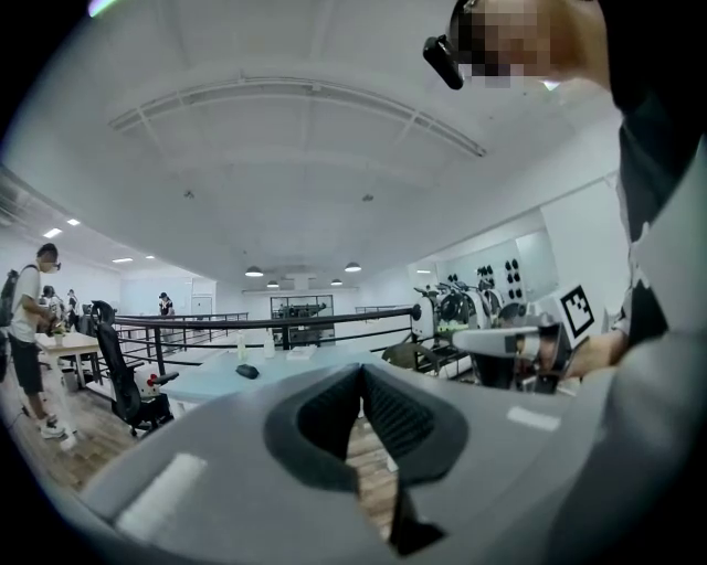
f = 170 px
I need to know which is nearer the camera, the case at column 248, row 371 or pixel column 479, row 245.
Going with the case at column 248, row 371.
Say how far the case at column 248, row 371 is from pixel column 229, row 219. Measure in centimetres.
I get 471 cm.
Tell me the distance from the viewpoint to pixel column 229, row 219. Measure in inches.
Pixel column 229, row 219 sits about 146 in away.
